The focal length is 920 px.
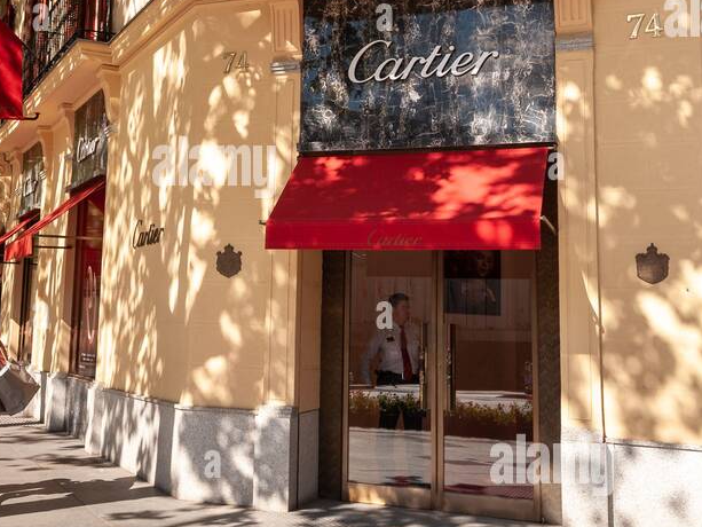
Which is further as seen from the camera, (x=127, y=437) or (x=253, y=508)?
(x=127, y=437)

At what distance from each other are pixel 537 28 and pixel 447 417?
149 inches

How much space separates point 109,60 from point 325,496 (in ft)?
21.8

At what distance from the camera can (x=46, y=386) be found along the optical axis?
15.1 m

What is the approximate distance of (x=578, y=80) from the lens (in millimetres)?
8572

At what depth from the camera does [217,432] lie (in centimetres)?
910

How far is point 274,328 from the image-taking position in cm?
911

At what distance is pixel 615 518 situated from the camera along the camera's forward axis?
318 inches

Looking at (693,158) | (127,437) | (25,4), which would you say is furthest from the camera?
(25,4)

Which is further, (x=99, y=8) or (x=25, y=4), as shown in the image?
(x=25, y=4)

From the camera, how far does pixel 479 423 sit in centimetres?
910

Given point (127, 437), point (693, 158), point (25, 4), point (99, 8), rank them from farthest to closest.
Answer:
point (25, 4) → point (99, 8) → point (127, 437) → point (693, 158)

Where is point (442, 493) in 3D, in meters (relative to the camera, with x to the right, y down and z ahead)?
(0.84, 2.19, 9.15)

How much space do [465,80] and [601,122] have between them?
1276 millimetres

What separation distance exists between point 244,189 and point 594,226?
3349 mm

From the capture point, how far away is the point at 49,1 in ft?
54.1

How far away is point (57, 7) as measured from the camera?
14848 mm

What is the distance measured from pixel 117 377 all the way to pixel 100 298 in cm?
199

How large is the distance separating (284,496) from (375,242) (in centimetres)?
259

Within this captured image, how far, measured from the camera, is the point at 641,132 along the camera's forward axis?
840 centimetres

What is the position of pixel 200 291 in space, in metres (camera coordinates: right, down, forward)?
(-1.56, 0.29, 9.42)

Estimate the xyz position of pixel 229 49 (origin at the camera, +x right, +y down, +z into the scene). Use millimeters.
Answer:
(-1300, -2288, 9664)
